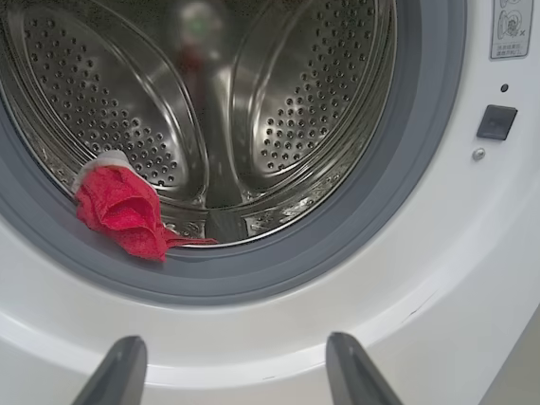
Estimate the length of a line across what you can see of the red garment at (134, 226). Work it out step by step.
Real span ≈ 4.6 cm
Edges: (119, 245), (158, 199)
Apparent span = √((158 − 119)² + (245 − 199)²) = 60 px
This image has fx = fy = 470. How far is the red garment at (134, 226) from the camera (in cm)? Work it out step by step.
Distance = focal length × real span / apparent span = 470 × 4.6 / 60 = 36.0 cm
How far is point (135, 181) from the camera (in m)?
0.355
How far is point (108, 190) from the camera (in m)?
0.343
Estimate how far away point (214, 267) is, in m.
0.341
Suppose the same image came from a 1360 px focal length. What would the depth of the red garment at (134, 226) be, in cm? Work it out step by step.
Distance = focal length × real span / apparent span = 1360 × 4.6 / 60 = 104.3 cm
